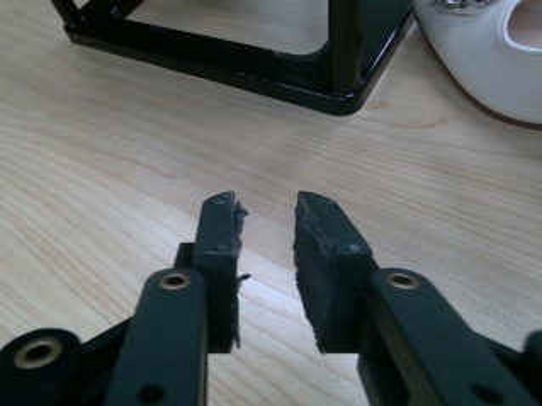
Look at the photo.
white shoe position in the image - 532,77
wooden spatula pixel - Not visible
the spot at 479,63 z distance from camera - 0.189 metres
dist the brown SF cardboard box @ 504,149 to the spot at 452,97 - Not in this picture
